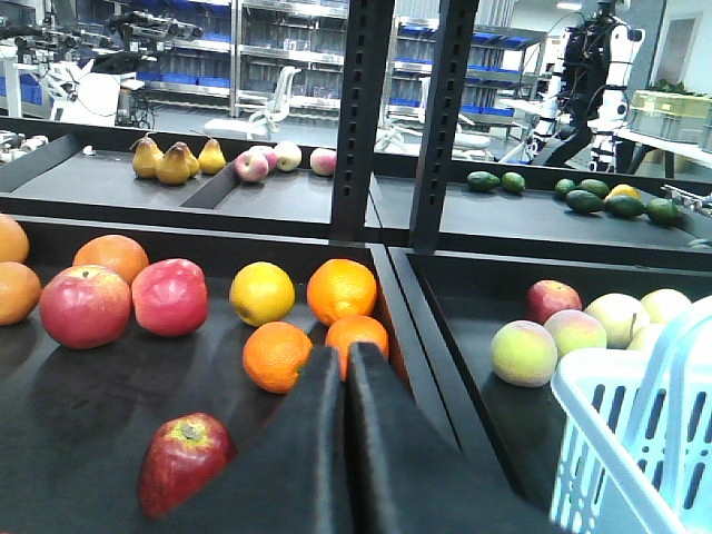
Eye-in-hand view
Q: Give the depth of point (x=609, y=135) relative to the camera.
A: 2.415 meters
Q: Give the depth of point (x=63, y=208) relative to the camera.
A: 0.909 meters
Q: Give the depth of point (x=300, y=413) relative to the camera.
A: 0.086 meters
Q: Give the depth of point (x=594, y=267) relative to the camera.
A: 0.876 meters
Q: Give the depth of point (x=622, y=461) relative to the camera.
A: 0.311 meters
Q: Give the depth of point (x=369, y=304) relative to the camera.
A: 0.711 meters
